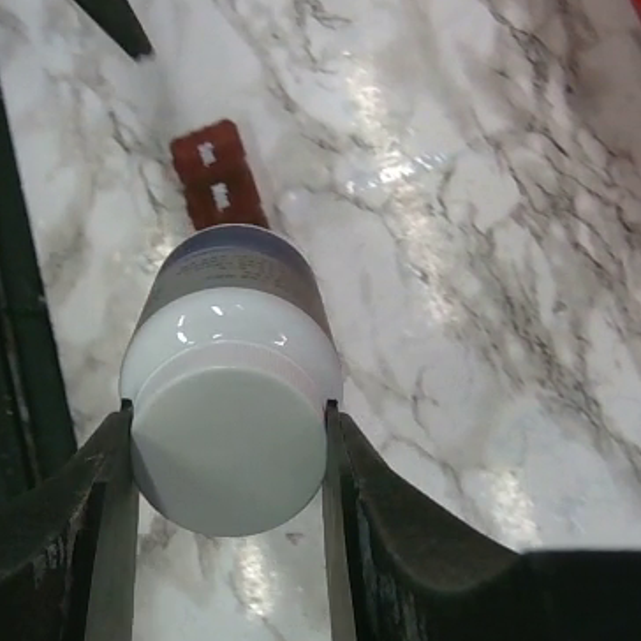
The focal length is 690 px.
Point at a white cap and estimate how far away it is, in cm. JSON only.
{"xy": [228, 416], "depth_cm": 13.0}
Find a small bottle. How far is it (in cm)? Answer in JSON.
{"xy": [231, 375], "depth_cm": 12.7}
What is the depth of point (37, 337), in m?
0.428
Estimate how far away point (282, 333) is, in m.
0.144
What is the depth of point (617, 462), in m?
0.342
